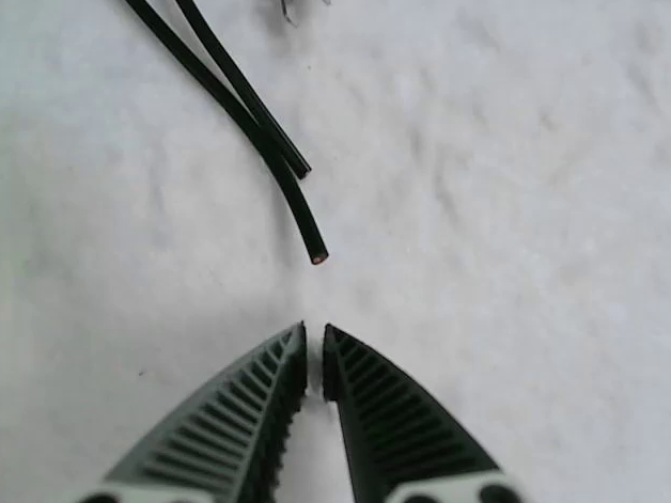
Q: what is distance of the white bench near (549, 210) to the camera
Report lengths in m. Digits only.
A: 0.161
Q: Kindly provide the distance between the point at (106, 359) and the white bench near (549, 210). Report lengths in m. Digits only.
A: 0.153
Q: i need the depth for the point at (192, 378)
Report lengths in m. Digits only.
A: 0.155
